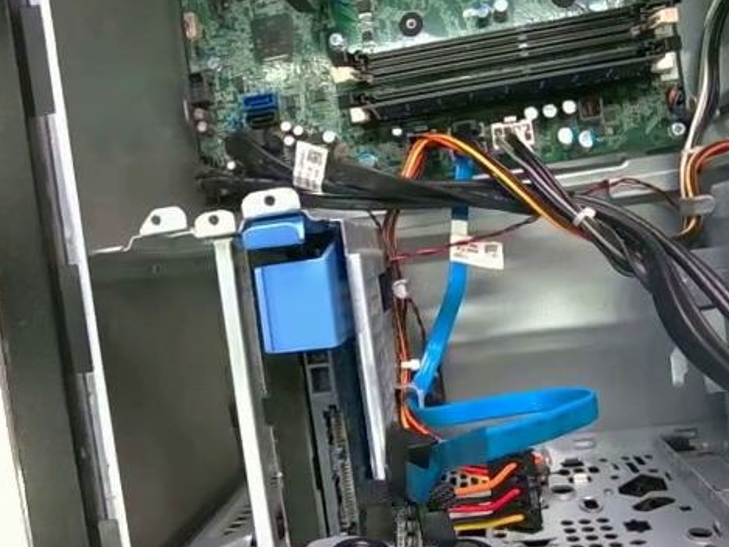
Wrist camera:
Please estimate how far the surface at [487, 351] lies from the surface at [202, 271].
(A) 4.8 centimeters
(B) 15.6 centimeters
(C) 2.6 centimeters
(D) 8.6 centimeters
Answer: B
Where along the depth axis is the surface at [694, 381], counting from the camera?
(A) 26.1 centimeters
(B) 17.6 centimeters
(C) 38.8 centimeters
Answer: A
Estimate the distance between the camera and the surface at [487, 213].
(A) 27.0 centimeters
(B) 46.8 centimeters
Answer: A
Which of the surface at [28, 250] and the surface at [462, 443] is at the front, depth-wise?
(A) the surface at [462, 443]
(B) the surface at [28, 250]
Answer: A
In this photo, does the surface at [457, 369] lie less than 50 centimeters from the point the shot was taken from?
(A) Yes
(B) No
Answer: A
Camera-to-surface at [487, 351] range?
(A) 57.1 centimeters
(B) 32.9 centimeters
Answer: B
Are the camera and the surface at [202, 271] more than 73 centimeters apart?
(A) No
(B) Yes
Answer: A
